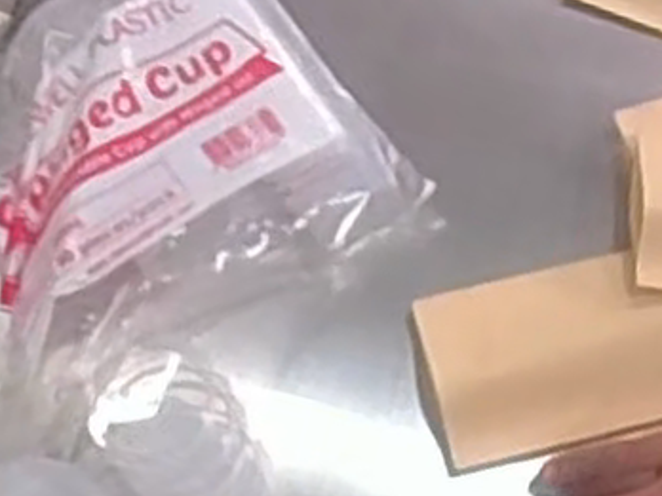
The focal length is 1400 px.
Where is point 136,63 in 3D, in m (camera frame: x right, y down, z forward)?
(-0.079, -0.076, 0.595)

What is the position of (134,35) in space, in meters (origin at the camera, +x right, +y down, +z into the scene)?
(-0.080, -0.088, 0.599)

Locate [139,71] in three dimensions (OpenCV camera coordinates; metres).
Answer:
(-0.077, -0.073, 0.596)

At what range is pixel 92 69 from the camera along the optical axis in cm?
59.8

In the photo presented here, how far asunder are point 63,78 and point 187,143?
60 mm

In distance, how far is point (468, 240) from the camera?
811 mm

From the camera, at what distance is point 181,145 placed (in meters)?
0.585

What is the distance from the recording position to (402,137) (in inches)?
31.75

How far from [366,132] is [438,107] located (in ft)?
0.675

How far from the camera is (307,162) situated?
22.98 inches

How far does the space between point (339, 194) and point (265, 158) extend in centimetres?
3.3

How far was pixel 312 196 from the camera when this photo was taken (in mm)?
583

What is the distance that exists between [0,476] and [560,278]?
9.15 inches

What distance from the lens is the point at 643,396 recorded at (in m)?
0.568

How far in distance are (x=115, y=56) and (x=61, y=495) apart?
6.99 inches

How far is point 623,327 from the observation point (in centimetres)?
57.1

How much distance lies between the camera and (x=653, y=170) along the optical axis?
22.70 inches
